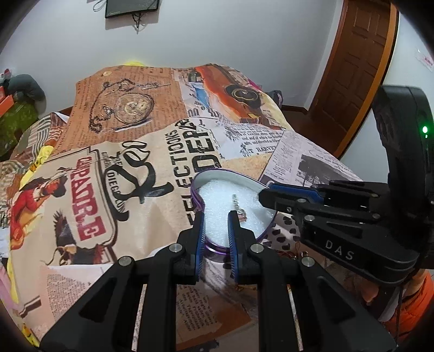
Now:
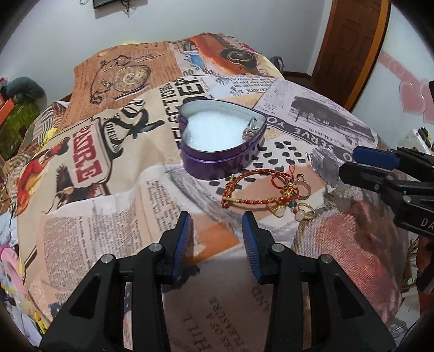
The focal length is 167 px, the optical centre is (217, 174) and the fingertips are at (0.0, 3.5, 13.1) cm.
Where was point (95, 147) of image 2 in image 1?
[96, 200]
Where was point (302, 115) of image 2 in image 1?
[308, 180]
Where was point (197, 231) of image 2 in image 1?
[214, 311]
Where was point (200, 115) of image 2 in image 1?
[213, 188]
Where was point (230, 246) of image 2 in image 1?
[243, 323]
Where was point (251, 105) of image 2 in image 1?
[261, 169]
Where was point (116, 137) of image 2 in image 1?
[119, 190]
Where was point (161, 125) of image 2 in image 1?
[171, 192]
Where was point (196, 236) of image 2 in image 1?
[213, 316]
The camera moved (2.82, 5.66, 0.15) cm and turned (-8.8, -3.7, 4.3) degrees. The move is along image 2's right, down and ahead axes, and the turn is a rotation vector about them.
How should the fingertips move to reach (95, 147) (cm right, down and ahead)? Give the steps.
Match in image 1: (96, 200)
Lens distortion: too large to triangulate
Estimated depth: about 19.1 cm
Right of the camera: about -17.7 cm
Down from the camera: about -4.0 cm
From the fingertips = (right, down, depth) - fingertips = (-17.7, -4.0, 19.1) - (0.0, 3.5, 13.1) = (-17.7, -7.5, 6.0) cm
Between the fingers? no
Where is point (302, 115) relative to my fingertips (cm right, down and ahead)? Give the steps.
Match in image 1: (308, 180)
Lens distortion: too large to triangulate
Estimated depth: about 23.5 cm
Right of the camera: about 13.7 cm
Down from the camera: about -9.6 cm
From the fingertips = (right, down, depth) - fingertips = (13.7, -9.6, 23.5) - (0.0, 3.5, 13.1) = (13.7, -13.1, 10.4) cm
Between the fingers? no
